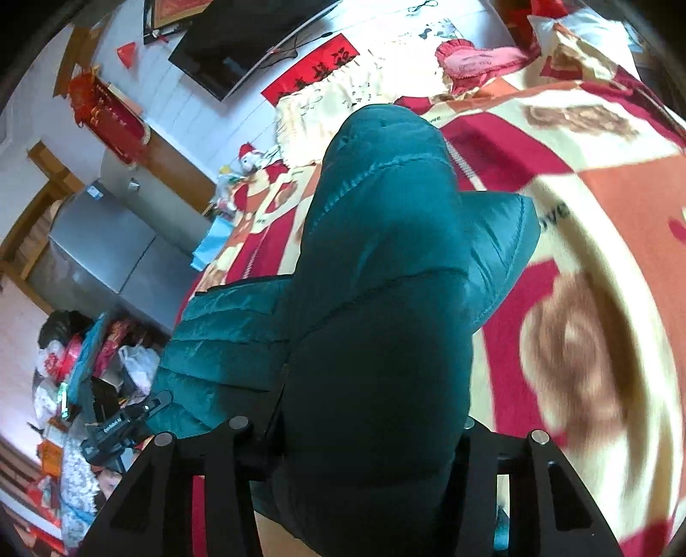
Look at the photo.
**Question:** please estimate depth for the point at (300, 92)
Use cm. Reply in plain English.
**Answer:** That's 87.5 centimetres.

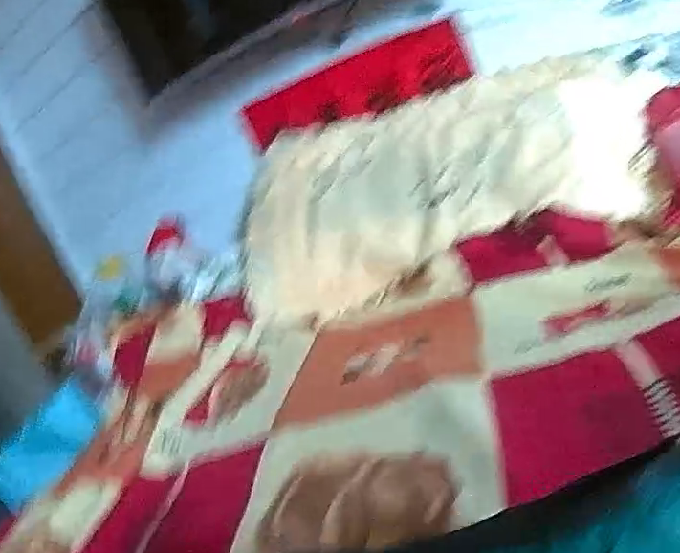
**Question:** please estimate depth for the point at (553, 144)
Use cm. Reply in plain English.
**Answer:** That's 95.7 centimetres.

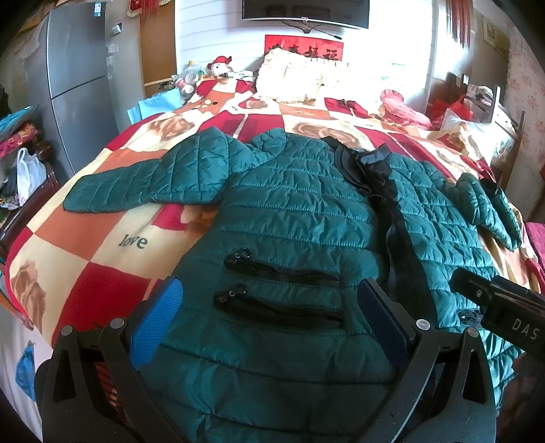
**Question:** please estimate depth for the point at (211, 361)
Use cm. Reply in plain English.
**Answer:** That's 13.1 centimetres.

